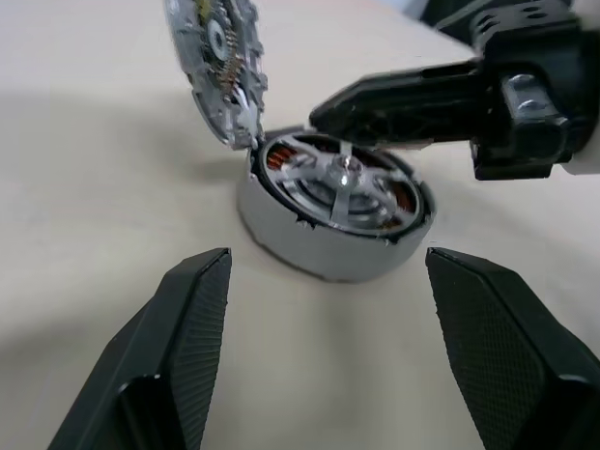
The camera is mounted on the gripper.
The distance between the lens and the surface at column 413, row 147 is one hundred seventy-two millimetres.
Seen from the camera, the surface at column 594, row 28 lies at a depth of one hundred fifteen millimetres.
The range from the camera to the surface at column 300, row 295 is one hundred fifty-seven millimetres.
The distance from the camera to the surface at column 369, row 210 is one hundred seventy-four millimetres.
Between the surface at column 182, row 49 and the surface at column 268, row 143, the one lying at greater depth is the surface at column 268, row 143.
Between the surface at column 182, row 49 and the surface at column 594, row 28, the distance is one hundred thirty-one millimetres.
